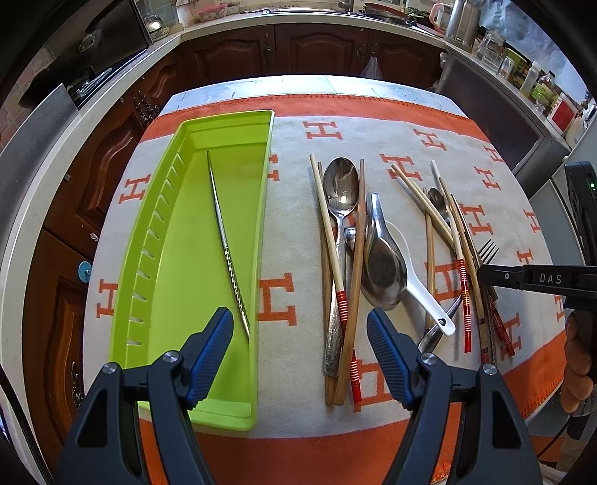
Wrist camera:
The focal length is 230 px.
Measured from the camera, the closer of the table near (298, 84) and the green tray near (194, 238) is the green tray.
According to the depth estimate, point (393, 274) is 0.175 metres from the camera.
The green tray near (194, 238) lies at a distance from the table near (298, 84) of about 0.356 metres.
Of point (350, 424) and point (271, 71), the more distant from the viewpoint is point (271, 71).
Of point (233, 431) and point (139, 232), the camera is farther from point (139, 232).
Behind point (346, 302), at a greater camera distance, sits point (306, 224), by 0.040 metres.
